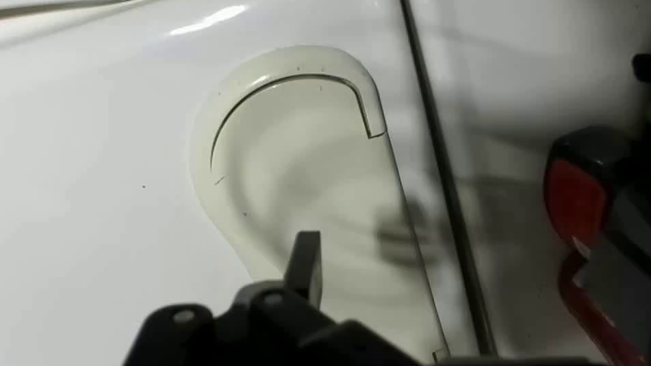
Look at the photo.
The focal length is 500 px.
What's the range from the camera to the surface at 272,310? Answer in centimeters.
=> It's 11cm away.
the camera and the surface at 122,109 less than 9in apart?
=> No
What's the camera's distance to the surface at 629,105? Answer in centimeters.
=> Roughly 34cm.
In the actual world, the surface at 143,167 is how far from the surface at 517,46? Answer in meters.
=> I'd say 0.26m.
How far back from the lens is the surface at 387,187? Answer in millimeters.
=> Looks like 354mm.
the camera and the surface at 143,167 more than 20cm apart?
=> Yes
